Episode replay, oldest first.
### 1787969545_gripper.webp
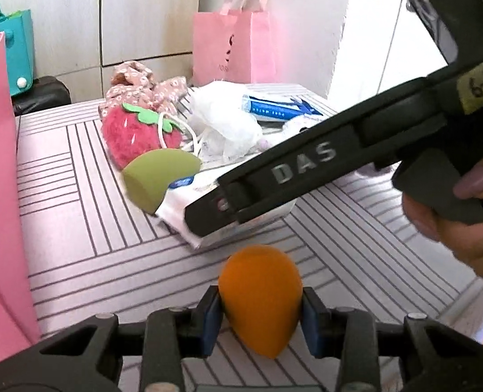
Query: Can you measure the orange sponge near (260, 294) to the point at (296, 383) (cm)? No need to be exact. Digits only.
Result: 5
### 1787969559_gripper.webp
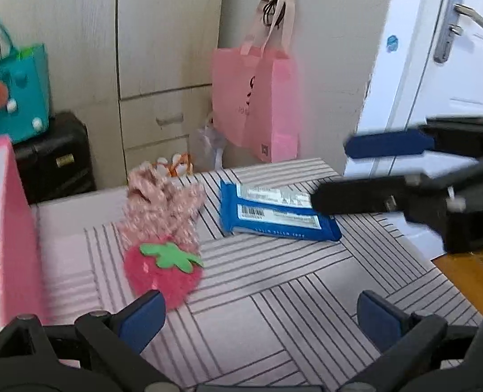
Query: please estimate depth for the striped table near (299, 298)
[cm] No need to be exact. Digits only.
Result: 29
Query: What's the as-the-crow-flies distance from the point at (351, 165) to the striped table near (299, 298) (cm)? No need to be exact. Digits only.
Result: 47
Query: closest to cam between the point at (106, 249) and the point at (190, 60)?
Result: point at (106, 249)
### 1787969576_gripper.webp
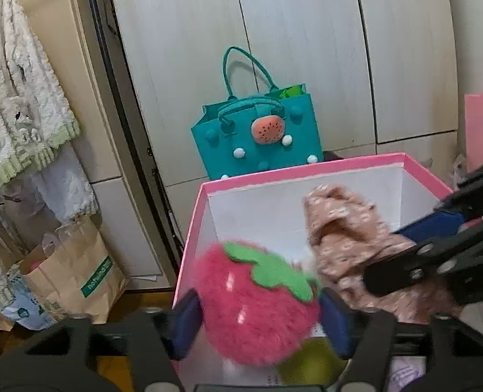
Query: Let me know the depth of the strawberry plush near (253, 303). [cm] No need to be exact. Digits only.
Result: 13
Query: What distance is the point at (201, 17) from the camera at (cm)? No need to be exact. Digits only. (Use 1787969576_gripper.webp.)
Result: 84
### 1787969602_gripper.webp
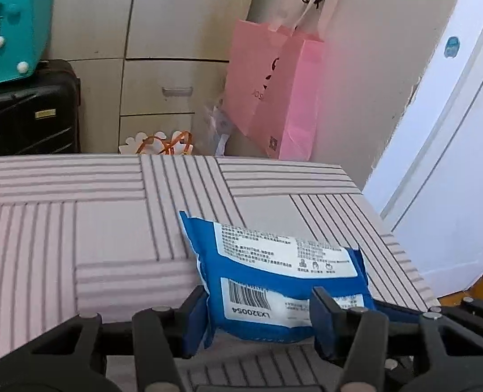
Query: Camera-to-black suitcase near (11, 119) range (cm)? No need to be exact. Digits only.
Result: 59
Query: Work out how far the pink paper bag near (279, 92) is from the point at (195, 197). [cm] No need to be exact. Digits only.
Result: 45
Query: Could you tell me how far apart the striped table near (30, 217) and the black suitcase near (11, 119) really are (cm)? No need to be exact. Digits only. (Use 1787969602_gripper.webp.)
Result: 56
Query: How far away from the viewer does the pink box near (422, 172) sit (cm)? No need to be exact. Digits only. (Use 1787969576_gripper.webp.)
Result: 27
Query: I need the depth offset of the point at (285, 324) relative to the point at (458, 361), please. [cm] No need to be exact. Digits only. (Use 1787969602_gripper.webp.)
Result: 10
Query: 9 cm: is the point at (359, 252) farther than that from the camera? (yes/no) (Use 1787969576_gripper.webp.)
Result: yes
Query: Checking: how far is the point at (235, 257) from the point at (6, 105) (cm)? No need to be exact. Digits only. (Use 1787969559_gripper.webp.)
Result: 68
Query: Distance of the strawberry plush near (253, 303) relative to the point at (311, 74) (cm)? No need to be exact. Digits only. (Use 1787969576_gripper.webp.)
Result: 92
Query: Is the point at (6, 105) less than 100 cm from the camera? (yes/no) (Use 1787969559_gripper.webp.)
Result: yes
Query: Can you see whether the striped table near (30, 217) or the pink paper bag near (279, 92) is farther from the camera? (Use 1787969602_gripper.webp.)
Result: pink paper bag
